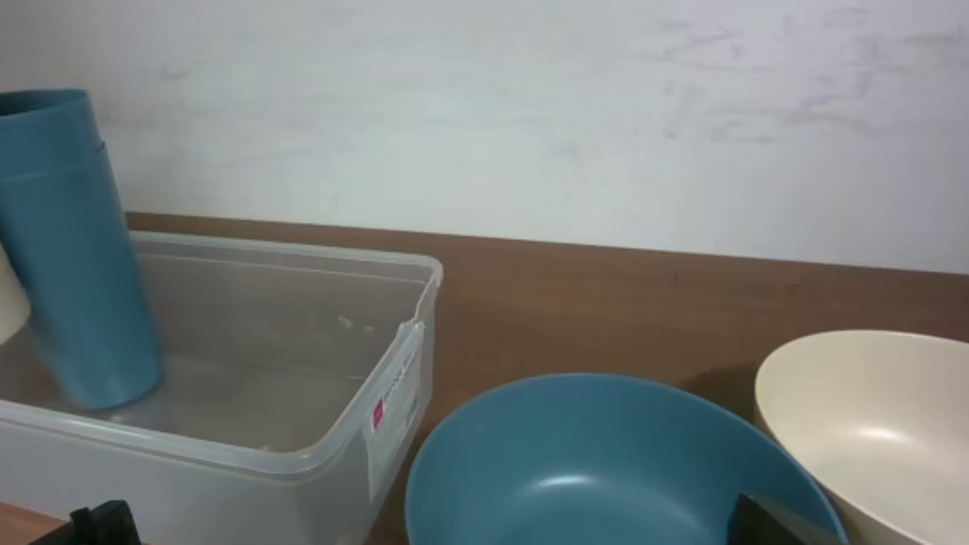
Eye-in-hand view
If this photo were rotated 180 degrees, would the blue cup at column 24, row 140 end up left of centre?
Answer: no
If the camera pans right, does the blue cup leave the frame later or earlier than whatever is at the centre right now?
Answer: earlier
